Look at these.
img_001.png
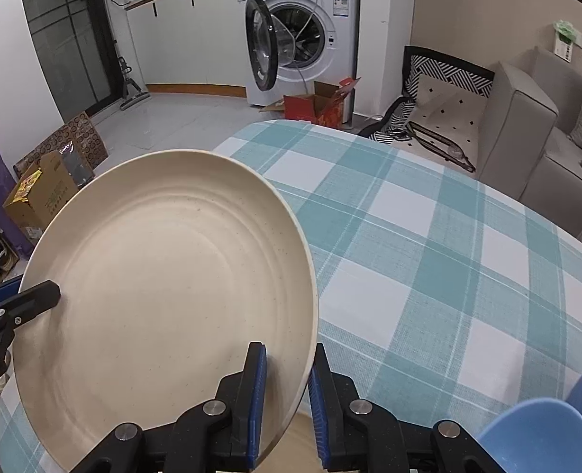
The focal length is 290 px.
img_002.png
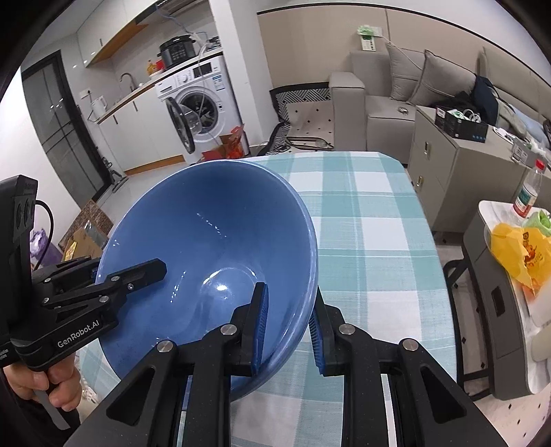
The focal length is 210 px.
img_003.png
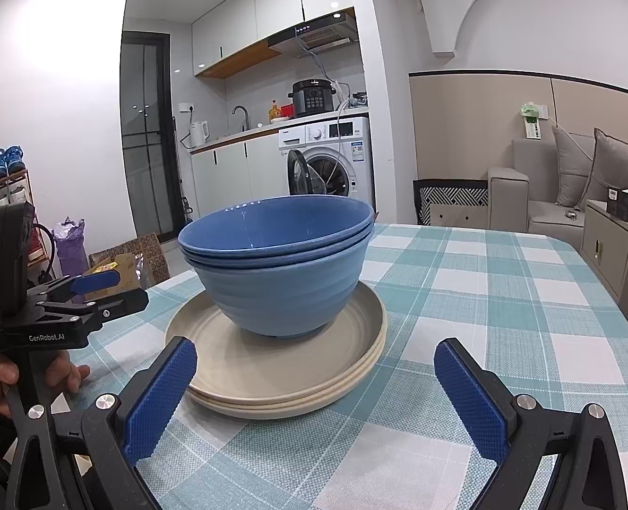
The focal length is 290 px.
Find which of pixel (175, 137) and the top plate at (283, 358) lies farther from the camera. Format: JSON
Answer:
{"estimate": "pixel (175, 137)"}
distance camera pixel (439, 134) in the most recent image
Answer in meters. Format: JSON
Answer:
{"estimate_m": 1.76}
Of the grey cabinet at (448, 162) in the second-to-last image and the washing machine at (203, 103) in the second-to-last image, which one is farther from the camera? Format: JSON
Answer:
{"estimate": "washing machine"}
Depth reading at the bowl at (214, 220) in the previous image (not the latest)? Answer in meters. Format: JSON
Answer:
{"estimate_m": 0.18}
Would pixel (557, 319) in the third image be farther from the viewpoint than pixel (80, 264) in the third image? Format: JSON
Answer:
{"estimate": false}
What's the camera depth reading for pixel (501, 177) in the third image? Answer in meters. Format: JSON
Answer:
{"estimate_m": 1.02}
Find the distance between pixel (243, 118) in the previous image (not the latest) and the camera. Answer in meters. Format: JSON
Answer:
{"estimate_m": 1.34}
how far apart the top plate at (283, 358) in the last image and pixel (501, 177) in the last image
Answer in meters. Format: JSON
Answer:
{"estimate_m": 1.22}
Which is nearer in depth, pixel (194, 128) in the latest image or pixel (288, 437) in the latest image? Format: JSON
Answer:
{"estimate": "pixel (288, 437) in the latest image"}
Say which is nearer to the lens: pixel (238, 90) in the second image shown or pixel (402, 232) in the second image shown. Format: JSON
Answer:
{"estimate": "pixel (402, 232) in the second image shown"}
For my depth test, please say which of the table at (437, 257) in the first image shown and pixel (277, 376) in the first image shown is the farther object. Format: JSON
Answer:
{"estimate": "table at (437, 257) in the first image shown"}
